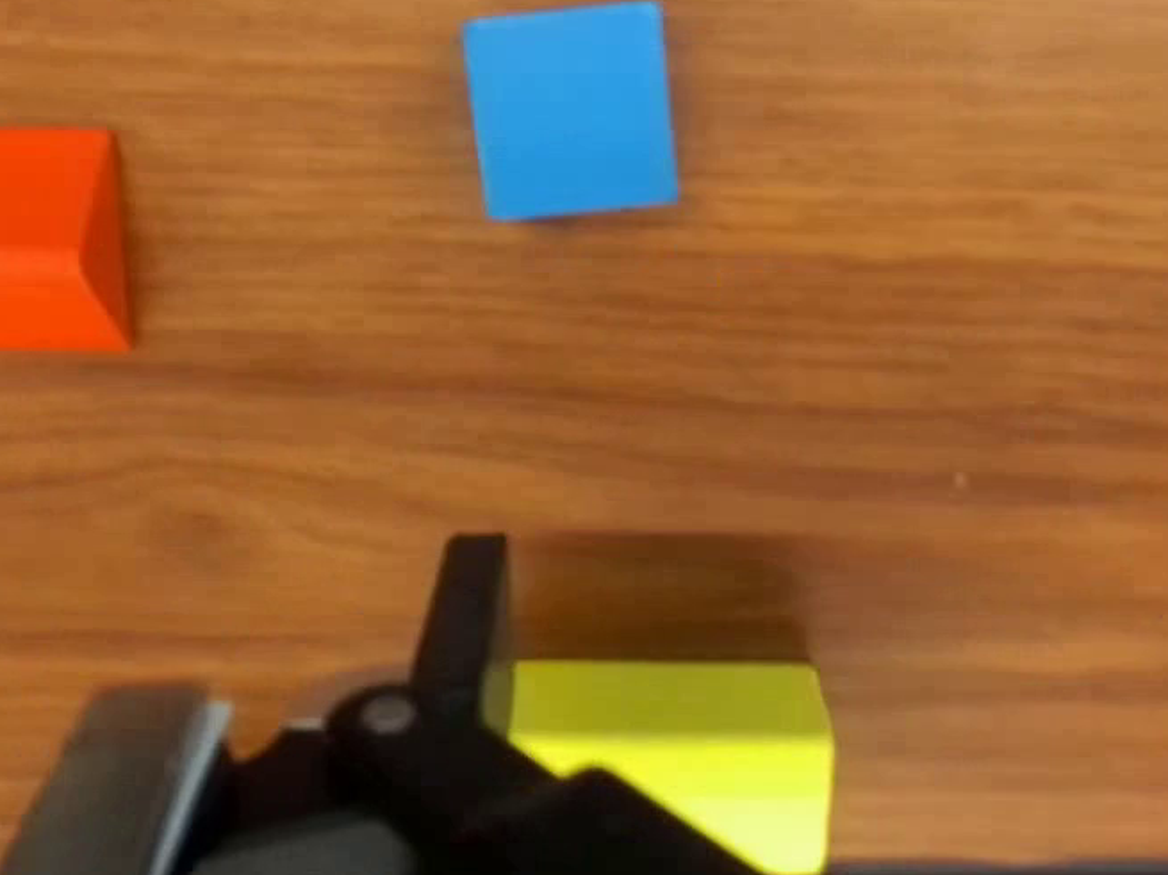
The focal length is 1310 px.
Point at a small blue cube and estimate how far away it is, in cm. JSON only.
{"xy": [566, 66], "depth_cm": 19.5}
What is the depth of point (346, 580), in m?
0.245
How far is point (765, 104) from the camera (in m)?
0.215
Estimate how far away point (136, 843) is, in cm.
9.5
